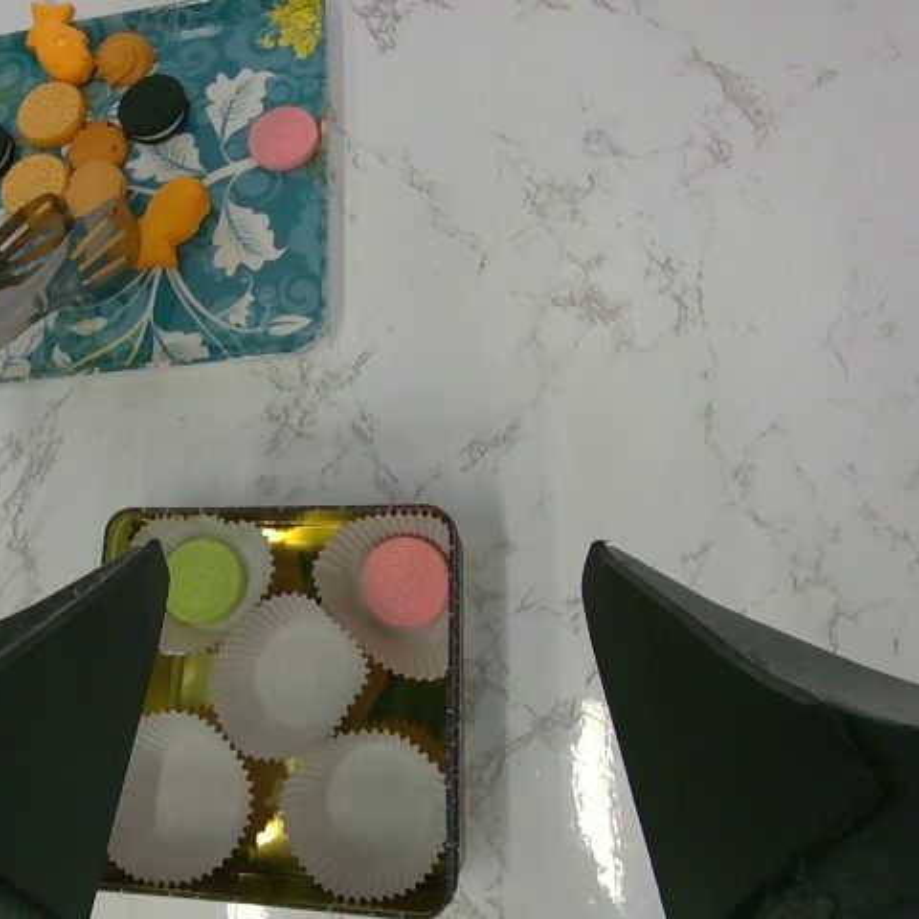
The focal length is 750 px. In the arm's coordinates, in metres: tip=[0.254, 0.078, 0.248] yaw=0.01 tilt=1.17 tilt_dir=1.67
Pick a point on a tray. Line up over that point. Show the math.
Tray: at (244, 295)
Going straight down, the gripper lands at: (459, 636)
Offset right in the picture: about -0.122 m
Offset up in the picture: about 0.200 m
Picture right, in the arm's axes = (cos(yaw), sin(yaw)) = (cos(0.01), sin(0.01)) = (1.000, 0.010)
Picture up, in the arm's axes = (-sin(yaw), cos(yaw)) = (-0.010, 1.000)
Move = offset right * picture right + offset up * picture up = -0.122 * (1.000, 0.010) + 0.200 * (-0.010, 1.000) = (-0.124, 0.199) m
Goal = tip + move = (0.254, 0.078) + (-0.124, 0.199) = (0.130, 0.277) m
Length of the move = sqrt((-0.124)^2 + 0.199^2) = 0.234 m
Lined up already (within 0.02 m)? 0.234 >= 0.02, so no
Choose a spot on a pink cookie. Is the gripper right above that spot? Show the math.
Pink cookie: at (406, 575)
Going straight down, the gripper lands at: (459, 636)
Offset right in the picture: about -0.027 m
Offset up in the picture: about 0.031 m
Picture right, in the arm's axes = (cos(yaw), sin(yaw)) = (cos(0.01), sin(0.01)) = (1.000, 0.010)
Picture up, in the arm's axes = (-sin(yaw), cos(yaw)) = (-0.010, 1.000)
Move = offset right * picture right + offset up * picture up = -0.027 * (1.000, 0.010) + 0.031 * (-0.010, 1.000) = (-0.027, 0.031) m
Goal = tip + move = (0.254, 0.078) + (-0.027, 0.031) = (0.227, 0.109) m
Length of the move = sqrt((-0.027)^2 + 0.031^2) = 0.041 m
Lined up (within 0.02 m)? 0.041 >= 0.02, so no
